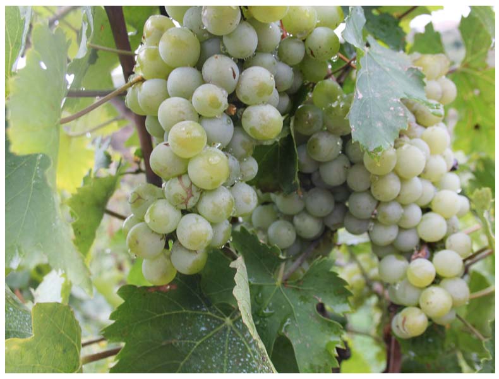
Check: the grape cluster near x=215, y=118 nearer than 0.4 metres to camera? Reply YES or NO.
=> YES
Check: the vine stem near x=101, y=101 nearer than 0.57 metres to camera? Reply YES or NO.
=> YES
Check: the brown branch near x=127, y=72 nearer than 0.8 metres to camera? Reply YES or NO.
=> YES
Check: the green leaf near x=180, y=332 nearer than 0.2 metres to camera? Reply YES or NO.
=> NO
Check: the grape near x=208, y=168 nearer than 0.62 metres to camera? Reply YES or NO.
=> YES
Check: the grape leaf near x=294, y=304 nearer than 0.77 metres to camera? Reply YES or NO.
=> YES
